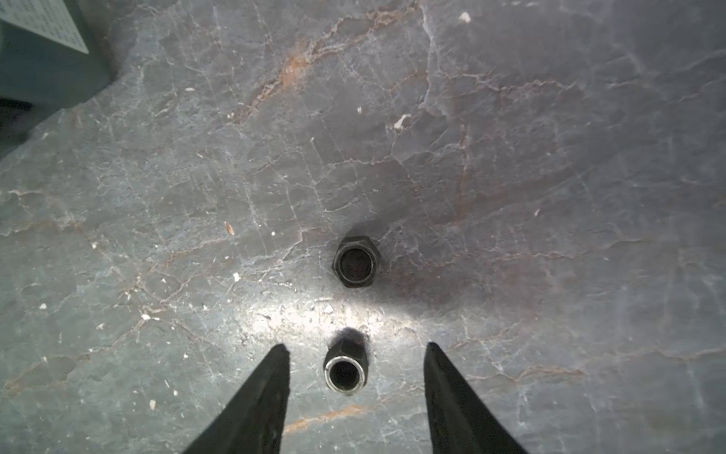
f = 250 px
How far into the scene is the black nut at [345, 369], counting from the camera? around 13.0 centimetres
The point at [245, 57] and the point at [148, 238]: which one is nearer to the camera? the point at [245, 57]
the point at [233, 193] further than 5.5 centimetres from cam yes
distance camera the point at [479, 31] around 10.8 centimetres
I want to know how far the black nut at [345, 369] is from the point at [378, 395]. around 2.6 centimetres
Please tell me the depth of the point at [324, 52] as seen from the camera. around 11.7 centimetres
